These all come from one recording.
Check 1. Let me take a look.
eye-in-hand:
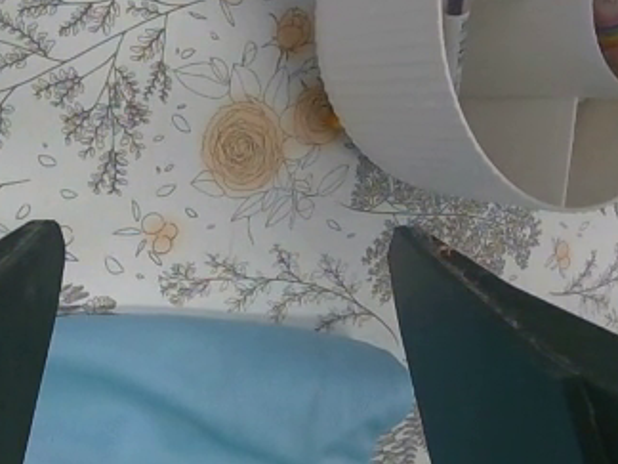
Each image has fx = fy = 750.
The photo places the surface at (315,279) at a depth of 0.347 m.
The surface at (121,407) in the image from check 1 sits 0.288 m from the camera.
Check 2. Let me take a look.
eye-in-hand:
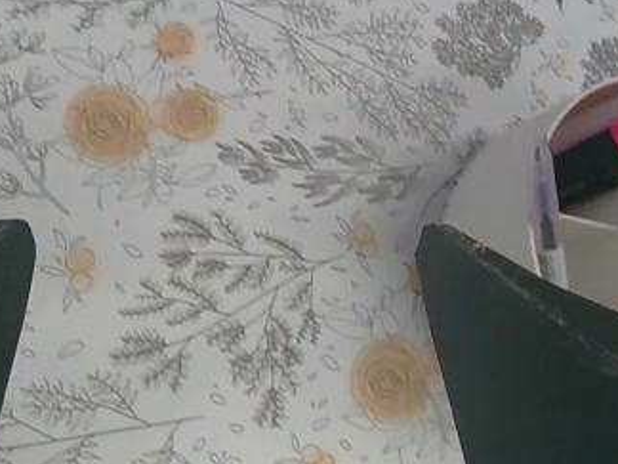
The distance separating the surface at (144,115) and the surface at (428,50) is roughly 0.163 m.
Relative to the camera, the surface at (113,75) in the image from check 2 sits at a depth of 0.351 m.
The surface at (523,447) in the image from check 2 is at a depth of 0.106 m.
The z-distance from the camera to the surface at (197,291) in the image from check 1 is 0.314 m.
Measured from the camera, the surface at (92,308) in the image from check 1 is 0.289 m away.
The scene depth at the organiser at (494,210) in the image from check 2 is 0.326 m.
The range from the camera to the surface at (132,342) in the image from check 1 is 0.282 m.
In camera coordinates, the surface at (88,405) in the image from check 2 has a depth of 0.324 m.
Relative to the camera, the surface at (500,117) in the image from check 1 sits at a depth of 0.310 m.
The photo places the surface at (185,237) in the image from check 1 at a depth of 0.308 m.
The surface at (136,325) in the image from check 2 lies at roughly 0.336 m from the camera.
